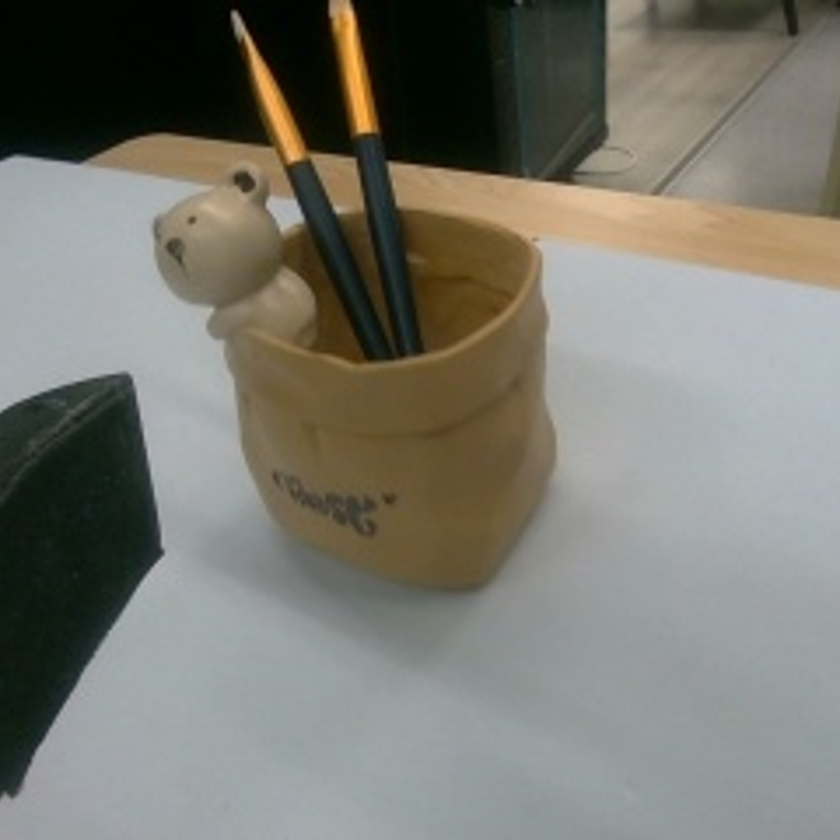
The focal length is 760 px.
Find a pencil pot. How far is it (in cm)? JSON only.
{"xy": [400, 446], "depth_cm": 16.7}
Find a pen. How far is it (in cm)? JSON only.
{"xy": [323, 225], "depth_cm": 19.5}
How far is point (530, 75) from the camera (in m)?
1.563
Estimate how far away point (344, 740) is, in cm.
17.4
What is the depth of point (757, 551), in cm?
20.2
